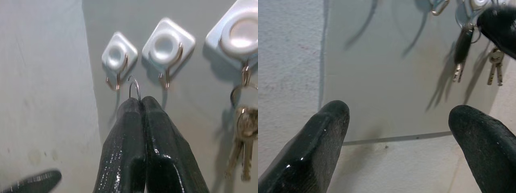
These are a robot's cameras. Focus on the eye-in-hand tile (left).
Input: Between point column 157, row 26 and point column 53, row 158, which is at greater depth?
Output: Point column 53, row 158.
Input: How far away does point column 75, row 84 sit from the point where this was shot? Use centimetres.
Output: 25.2 centimeters.
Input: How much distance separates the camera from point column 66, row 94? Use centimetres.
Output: 27.2 centimeters.
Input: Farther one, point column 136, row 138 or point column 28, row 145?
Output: Point column 28, row 145.
